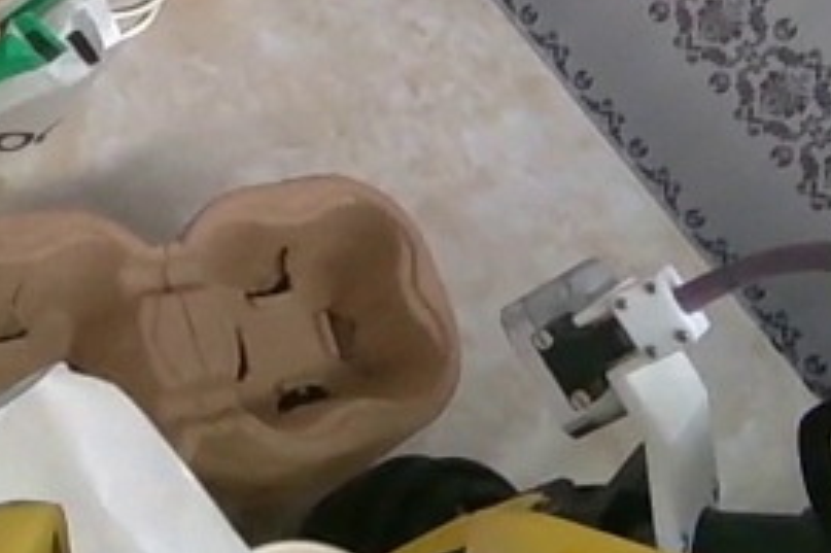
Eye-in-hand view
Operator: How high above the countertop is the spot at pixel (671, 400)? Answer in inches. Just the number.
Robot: 8.9
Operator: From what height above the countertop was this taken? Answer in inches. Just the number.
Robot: 17.7
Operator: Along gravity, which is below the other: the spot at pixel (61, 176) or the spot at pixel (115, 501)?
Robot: spot at pixel (61, 176)
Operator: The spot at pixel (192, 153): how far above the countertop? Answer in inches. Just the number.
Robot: 0.0
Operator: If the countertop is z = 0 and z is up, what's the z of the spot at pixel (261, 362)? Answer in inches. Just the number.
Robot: 2.3
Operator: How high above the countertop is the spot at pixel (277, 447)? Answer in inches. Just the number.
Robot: 3.6
